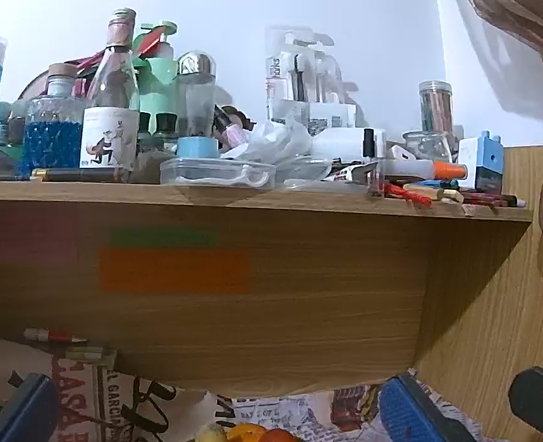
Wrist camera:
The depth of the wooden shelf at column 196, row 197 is 29.8 cm.
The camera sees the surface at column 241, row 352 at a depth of 54.8 cm.
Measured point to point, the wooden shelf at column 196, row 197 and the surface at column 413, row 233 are 43.6 cm apart.
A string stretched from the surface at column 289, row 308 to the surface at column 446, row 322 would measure 25.9 cm.
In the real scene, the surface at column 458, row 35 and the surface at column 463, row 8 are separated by 5.5 cm, point to point.
